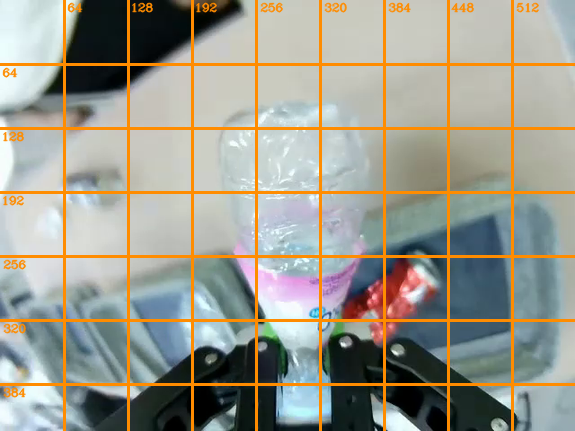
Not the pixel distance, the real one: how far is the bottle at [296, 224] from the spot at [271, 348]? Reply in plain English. The direct distance between the bottle at [296, 224] and the spot at [271, 348] works out to 4.3 cm.
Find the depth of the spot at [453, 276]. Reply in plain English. The spot at [453, 276] lies at roughly 33.7 cm from the camera.
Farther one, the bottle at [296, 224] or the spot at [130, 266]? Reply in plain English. From the camera's viewpoint, the farther of the bottle at [296, 224] and the spot at [130, 266] is the spot at [130, 266].
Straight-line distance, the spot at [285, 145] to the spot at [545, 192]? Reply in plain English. The Euclidean distance from the spot at [285, 145] to the spot at [545, 192] measures 34.2 cm.
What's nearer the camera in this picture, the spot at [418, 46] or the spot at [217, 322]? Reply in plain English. In the depth comparison of the spot at [418, 46] and the spot at [217, 322], the closer one is the spot at [418, 46].
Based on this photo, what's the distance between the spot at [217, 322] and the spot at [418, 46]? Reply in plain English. The 3D distance between the spot at [217, 322] and the spot at [418, 46] comes to 41.3 cm.
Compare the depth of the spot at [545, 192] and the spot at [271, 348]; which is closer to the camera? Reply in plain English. Of the spot at [545, 192] and the spot at [271, 348], the lower depth value goes to the spot at [271, 348].
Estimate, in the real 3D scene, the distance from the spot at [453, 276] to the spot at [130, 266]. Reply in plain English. Taking depth into account, the spot at [453, 276] and the spot at [130, 266] are 48.8 cm apart.
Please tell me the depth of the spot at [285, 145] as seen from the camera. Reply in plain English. Seen from the camera, the spot at [285, 145] lies at a depth of 8.5 cm.
